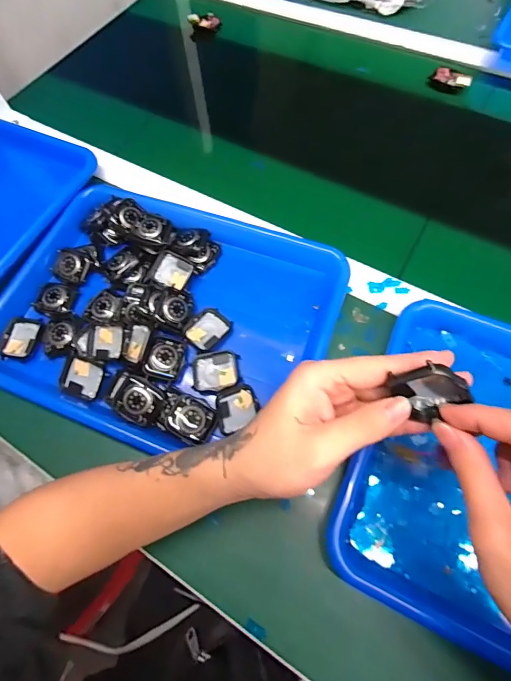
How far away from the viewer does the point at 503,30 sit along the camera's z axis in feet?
1.635

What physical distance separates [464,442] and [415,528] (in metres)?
0.136

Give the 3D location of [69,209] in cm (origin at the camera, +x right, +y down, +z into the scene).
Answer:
(-22.0, -15.6, 43.3)

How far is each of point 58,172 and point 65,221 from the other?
0.235 m

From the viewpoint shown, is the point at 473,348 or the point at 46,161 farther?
the point at 46,161

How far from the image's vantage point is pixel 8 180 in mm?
522

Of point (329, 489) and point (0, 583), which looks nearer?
point (0, 583)

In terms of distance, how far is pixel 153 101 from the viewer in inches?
30.83

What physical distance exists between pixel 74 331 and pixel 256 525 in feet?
0.833

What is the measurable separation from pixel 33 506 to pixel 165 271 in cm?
23.6

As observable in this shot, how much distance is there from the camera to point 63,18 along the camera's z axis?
1.060 m

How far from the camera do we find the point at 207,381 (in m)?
0.368

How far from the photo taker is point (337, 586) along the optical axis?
0.328m

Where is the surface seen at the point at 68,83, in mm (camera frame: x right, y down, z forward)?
(-332, -459, 633)

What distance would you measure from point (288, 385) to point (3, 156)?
57.7 cm

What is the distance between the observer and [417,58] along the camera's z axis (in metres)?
0.530

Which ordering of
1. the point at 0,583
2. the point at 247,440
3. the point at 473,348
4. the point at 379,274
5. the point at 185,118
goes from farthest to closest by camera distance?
the point at 185,118, the point at 379,274, the point at 473,348, the point at 0,583, the point at 247,440

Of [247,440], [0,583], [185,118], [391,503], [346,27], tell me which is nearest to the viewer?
[247,440]

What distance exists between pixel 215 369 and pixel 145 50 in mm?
716

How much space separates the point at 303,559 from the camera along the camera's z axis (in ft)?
1.094

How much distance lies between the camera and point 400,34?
1.762 feet

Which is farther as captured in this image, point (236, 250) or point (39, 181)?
point (39, 181)

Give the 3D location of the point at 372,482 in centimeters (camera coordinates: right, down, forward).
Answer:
(9.9, 11.9, 33.6)
